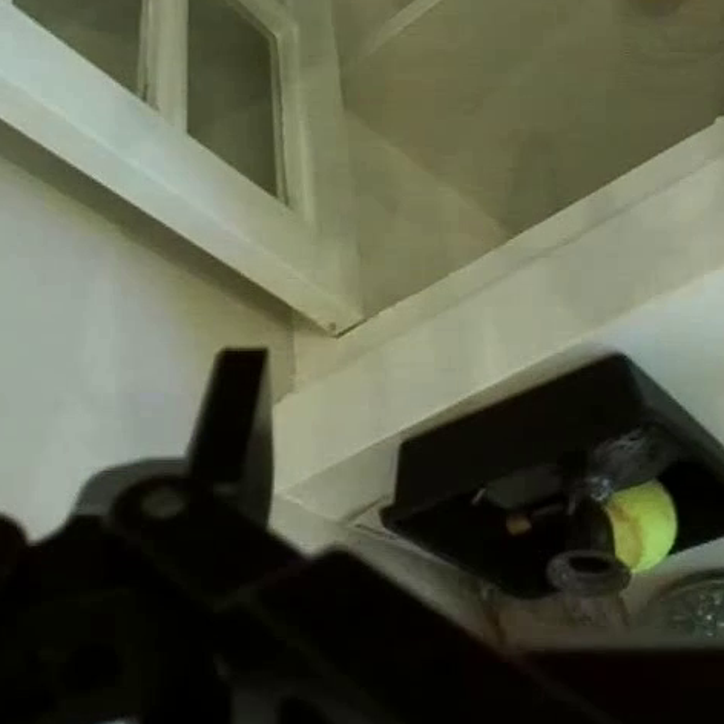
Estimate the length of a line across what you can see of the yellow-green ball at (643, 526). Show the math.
True span ≈ 5.0 cm
Edge pixels: (633, 485), (653, 568)
Span in the image = √((653 − 633)² + (568 − 485)²) = 85 px
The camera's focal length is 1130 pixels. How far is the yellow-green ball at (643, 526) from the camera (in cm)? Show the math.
Depth = focal length × true span ÷ span in the image = 1130 × 5.0 ÷ 85 = 66.5 cm
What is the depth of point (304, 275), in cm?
71.3
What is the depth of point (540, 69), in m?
0.950
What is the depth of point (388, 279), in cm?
86.6
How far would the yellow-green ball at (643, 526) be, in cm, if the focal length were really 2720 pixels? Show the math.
Depth = focal length × true span ÷ span in the image = 2720 × 5.0 ÷ 85 = 160.0 cm
